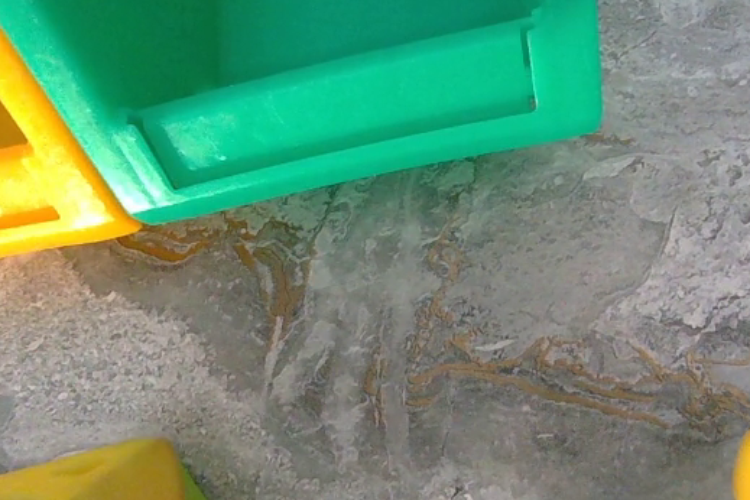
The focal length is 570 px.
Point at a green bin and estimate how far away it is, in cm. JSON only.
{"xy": [230, 52], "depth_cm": 18.5}
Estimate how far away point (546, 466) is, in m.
0.142
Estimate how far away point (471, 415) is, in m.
0.148
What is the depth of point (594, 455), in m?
0.141
